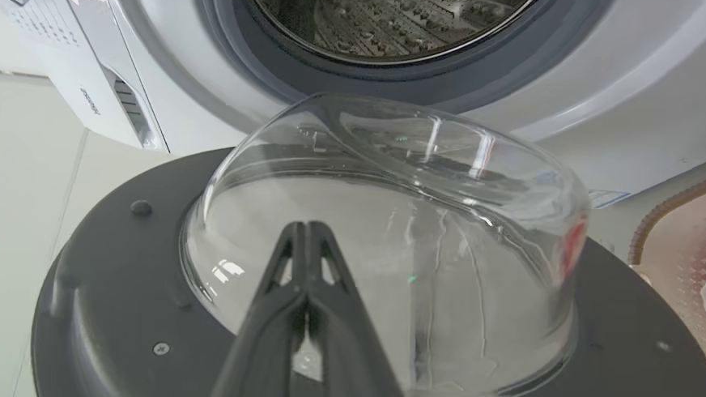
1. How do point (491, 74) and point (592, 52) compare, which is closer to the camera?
point (592, 52)
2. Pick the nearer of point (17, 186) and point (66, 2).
point (66, 2)
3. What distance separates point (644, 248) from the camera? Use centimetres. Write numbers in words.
fifty-one centimetres
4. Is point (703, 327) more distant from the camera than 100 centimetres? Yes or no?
no
